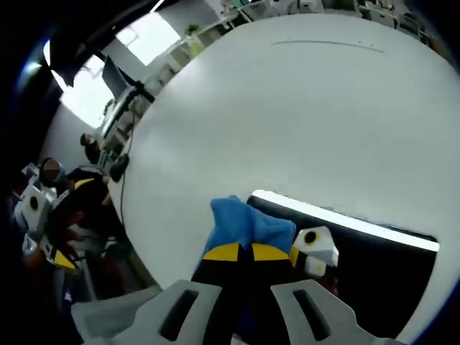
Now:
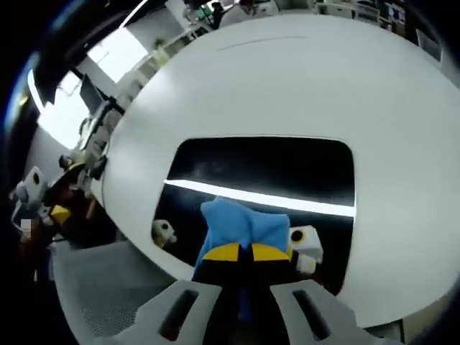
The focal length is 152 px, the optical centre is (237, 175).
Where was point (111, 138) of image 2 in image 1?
[134, 130]
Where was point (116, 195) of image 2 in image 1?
[139, 220]
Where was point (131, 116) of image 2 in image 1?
[160, 108]
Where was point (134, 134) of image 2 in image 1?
[164, 137]
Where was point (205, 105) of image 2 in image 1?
[285, 127]
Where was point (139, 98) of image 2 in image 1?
[171, 86]
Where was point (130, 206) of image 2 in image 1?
[160, 250]
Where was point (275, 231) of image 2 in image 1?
moved
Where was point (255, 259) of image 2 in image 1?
on the gripper
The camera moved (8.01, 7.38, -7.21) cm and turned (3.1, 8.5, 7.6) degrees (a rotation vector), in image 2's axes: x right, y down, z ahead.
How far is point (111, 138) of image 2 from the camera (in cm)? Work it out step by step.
Same point in image 1: (134, 130)
Lens distortion: too large to triangulate
Estimated depth ≈ 48.1 cm
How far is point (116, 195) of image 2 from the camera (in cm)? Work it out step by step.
Same point in image 1: (139, 220)
Lens distortion: too large to triangulate
Estimated depth ≈ 26.5 cm
